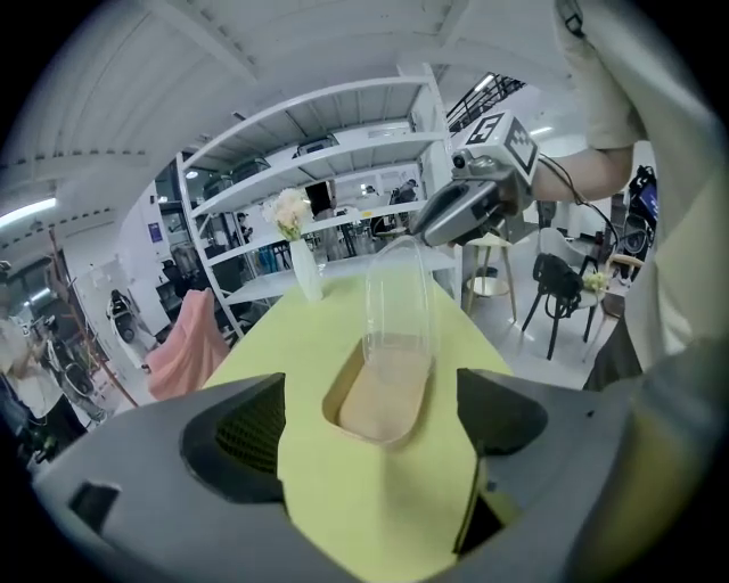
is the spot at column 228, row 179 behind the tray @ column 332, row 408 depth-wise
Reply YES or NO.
YES
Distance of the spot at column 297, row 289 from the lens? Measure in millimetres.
730 mm
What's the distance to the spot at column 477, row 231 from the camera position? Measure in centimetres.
22.1 cm
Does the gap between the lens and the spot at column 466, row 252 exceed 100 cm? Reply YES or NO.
YES
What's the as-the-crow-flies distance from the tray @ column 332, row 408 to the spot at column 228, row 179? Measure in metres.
1.691 m
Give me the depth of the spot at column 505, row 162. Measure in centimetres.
13.7 cm
